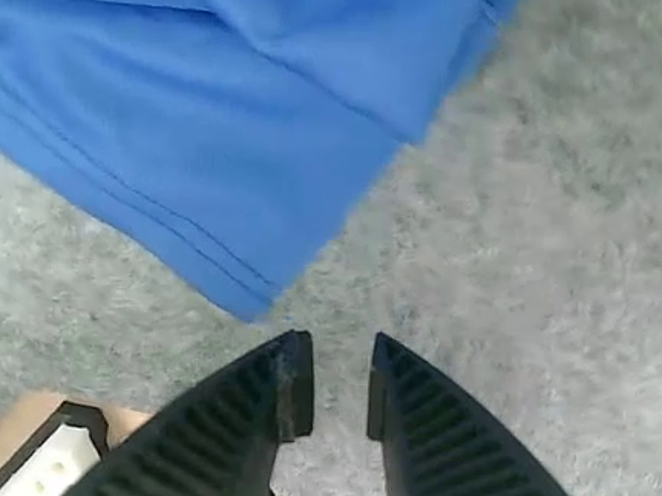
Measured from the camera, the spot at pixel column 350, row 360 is 243 mm away.
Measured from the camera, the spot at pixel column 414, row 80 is 193 mm away.
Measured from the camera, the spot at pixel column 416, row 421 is 108 mm away.
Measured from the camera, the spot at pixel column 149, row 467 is 95 mm away.
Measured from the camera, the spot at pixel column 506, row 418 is 251 mm away.
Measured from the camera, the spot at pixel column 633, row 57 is 204 mm away.
